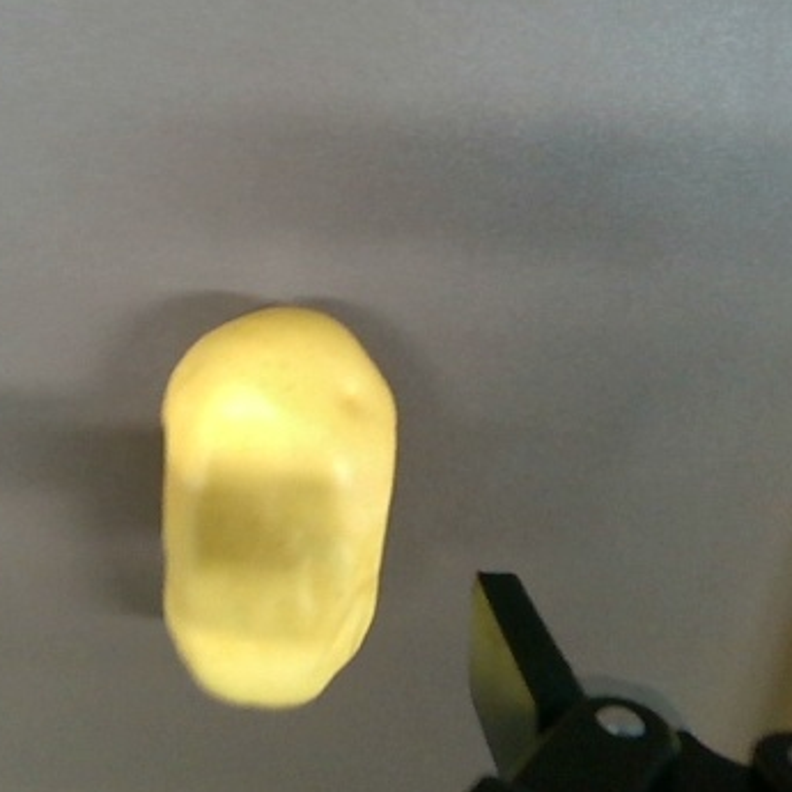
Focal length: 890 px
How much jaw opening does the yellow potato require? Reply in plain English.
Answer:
It's about 0.048 m across.
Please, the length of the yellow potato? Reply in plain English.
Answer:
About 0.088 m, I think.
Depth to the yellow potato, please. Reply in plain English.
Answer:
0.184 m from the camera.
